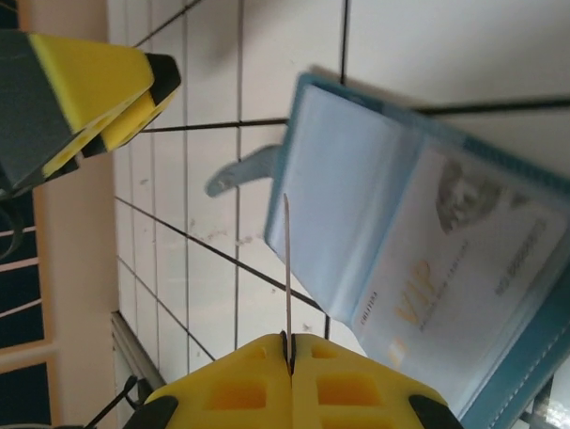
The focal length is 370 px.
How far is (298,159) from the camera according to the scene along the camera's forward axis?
7.74 inches

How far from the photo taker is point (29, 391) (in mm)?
639

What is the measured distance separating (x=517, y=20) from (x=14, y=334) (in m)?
0.77

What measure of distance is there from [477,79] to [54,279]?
0.70m

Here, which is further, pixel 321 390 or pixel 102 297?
pixel 102 297

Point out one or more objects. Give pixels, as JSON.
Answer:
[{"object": "thin card", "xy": [287, 262]}]

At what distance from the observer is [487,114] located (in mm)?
125

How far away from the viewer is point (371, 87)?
0.16 m

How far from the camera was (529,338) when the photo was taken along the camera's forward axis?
0.339 ft

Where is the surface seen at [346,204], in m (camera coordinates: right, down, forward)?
(0.028, -0.004, 0.170)

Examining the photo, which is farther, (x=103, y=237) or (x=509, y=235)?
(x=103, y=237)

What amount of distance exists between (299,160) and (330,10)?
7.4 cm

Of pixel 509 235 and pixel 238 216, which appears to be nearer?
pixel 509 235

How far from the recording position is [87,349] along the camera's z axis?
67.9cm

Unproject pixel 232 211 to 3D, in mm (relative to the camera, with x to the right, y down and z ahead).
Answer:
(-39, -2, 276)

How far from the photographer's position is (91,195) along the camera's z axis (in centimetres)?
63.1

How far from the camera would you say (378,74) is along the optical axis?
0.16 metres

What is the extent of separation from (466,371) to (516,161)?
7.0 centimetres
